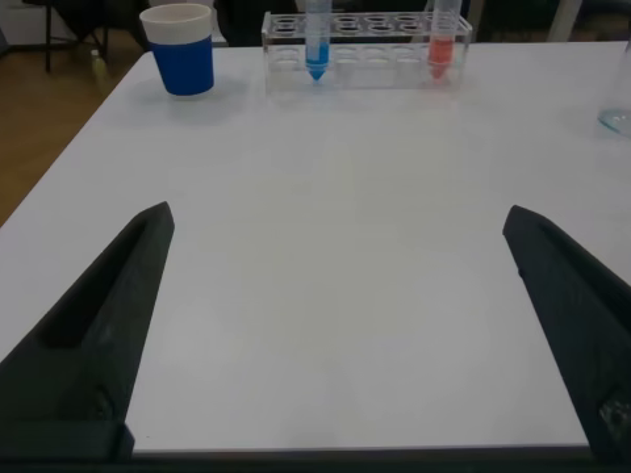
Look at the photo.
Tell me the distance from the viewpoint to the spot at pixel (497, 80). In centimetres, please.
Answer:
It's roughly 53.8 cm from the lens.
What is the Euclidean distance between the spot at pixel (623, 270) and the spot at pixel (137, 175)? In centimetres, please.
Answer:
Just about 40.0 cm.
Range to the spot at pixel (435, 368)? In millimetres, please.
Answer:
That's 245 mm.
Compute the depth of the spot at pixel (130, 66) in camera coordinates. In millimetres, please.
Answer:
Looks like 2509 mm.
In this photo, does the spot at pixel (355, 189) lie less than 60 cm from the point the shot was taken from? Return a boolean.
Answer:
true
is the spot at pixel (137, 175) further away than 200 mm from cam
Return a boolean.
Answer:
true
